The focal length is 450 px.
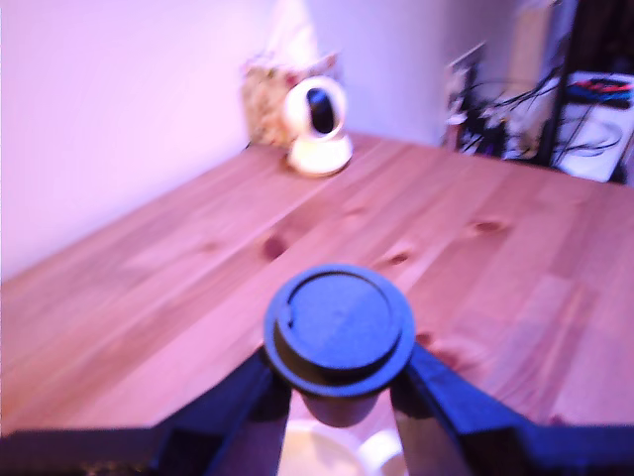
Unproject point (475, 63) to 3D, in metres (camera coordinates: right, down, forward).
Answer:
(0.478, -0.545, 1.377)

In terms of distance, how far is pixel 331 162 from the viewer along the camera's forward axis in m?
0.61

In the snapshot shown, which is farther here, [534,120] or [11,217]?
[534,120]

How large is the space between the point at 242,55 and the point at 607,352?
587mm

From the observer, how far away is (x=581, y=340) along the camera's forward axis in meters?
0.35

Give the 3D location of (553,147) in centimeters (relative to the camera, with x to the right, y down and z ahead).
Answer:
(59.3, -24.1, 114.3)

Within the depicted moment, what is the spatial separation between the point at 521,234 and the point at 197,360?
343mm

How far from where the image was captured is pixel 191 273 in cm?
46.7

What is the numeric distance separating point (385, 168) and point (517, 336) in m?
0.32

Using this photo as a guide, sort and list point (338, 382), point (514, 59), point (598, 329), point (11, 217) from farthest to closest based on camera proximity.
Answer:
point (514, 59) > point (11, 217) > point (598, 329) > point (338, 382)

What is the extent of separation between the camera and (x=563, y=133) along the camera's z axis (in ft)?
4.55

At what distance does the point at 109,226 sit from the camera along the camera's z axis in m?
0.56

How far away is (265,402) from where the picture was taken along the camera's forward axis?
0.09 m

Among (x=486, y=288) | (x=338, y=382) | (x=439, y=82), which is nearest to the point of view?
(x=338, y=382)

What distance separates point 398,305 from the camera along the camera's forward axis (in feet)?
0.35

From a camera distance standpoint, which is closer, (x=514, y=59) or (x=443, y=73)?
(x=443, y=73)

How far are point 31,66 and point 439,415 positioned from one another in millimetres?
531

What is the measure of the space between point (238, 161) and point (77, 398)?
41.3cm

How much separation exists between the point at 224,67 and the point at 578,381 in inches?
22.63

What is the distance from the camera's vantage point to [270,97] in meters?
0.66

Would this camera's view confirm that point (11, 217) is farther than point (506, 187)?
No

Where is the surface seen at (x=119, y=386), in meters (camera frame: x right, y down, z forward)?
(-0.160, 0.115, 0.358)

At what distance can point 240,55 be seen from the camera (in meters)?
0.66
